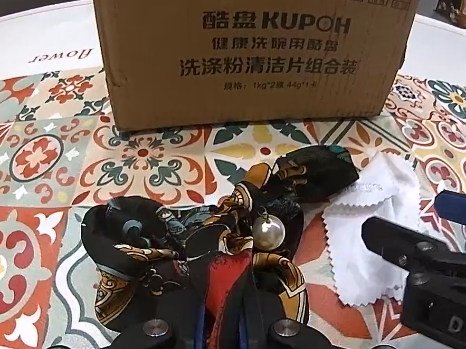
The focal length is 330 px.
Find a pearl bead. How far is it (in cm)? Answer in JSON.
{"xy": [269, 230], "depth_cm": 14.1}
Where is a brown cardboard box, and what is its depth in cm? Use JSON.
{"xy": [222, 21], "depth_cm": 18.5}
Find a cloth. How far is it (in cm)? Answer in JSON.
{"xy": [149, 249], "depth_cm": 13.3}
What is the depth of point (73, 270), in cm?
17.3
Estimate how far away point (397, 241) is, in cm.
12.9
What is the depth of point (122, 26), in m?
0.176
